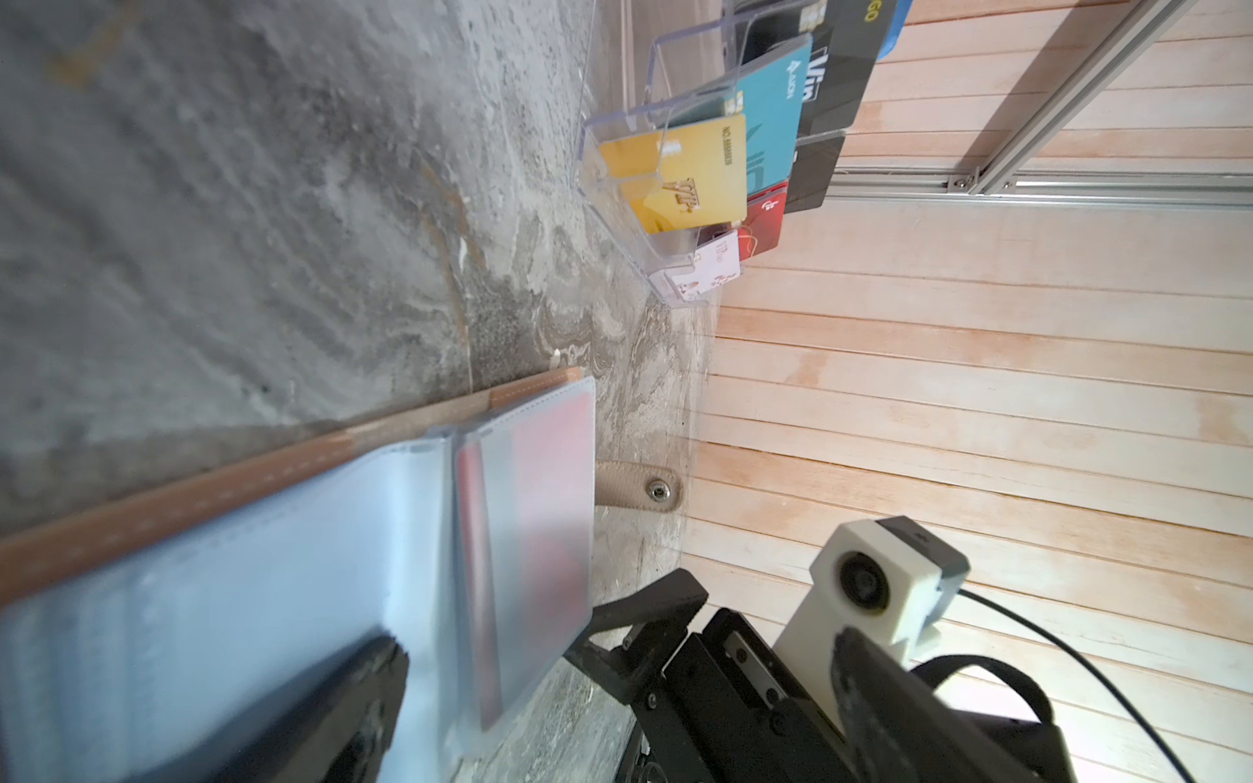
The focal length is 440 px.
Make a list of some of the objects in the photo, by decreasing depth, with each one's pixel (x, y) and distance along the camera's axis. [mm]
- red card: [760, 231], 283 mm
- white card: [716, 262], 282 mm

